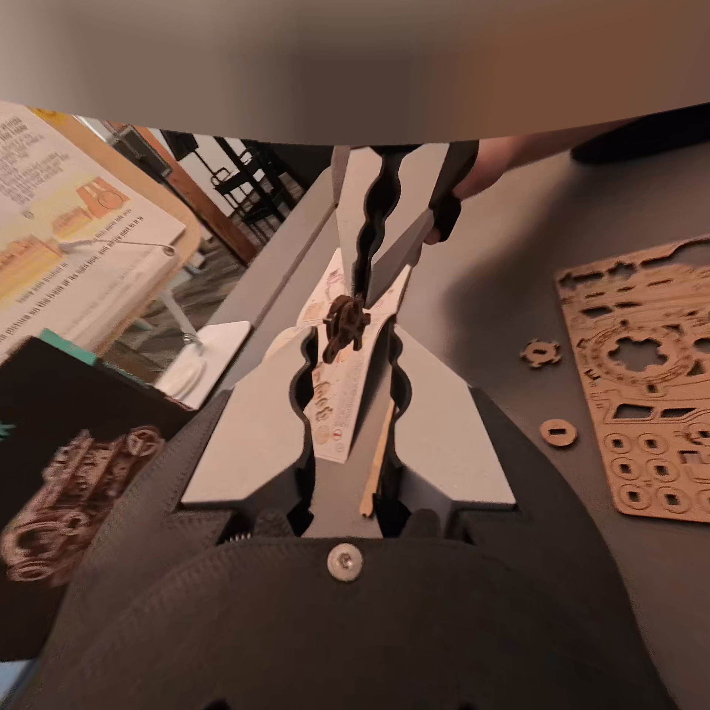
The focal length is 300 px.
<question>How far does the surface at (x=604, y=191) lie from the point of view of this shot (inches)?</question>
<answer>9.8</answer>
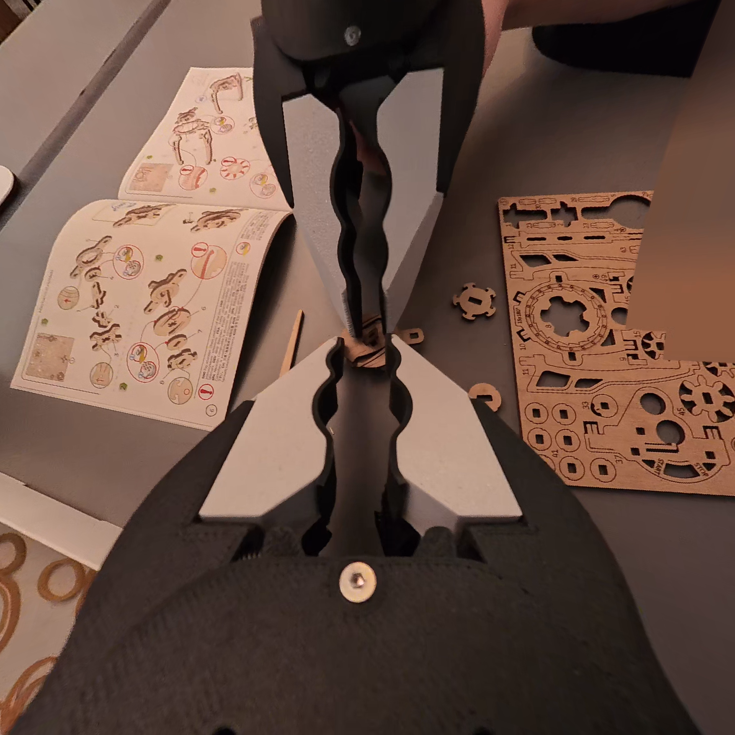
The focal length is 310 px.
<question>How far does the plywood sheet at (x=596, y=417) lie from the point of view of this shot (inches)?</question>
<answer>5.6</answer>
